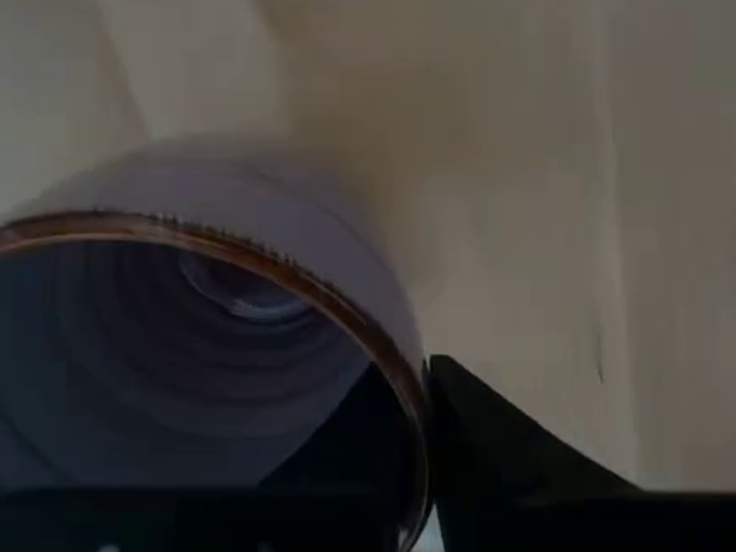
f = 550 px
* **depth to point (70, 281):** 13.4 cm
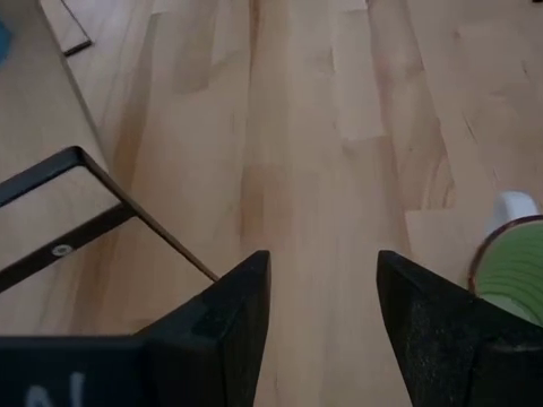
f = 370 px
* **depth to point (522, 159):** 30.1 cm
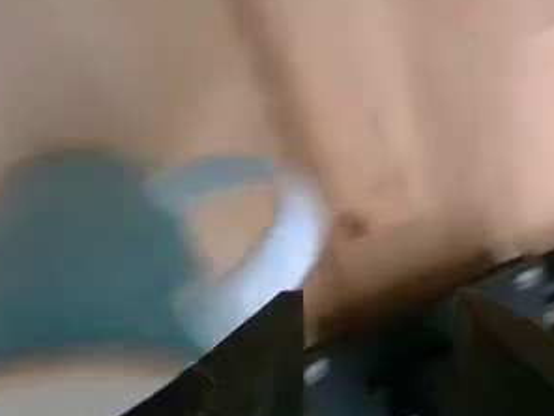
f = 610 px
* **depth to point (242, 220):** 25.1 cm
